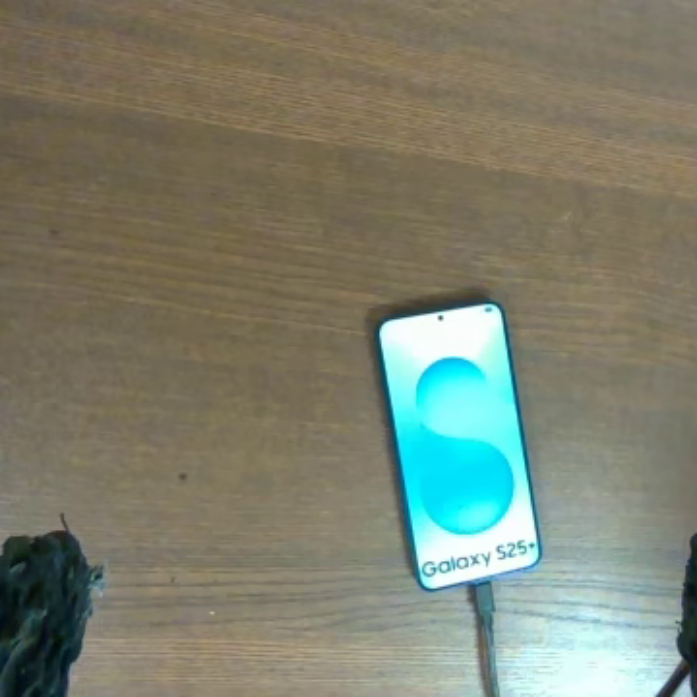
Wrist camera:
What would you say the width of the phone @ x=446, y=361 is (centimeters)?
Around 7.5 centimeters across.
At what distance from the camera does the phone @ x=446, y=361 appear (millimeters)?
I'd say 359 millimeters.
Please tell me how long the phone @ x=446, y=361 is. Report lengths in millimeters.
My estimate is 157 millimeters.
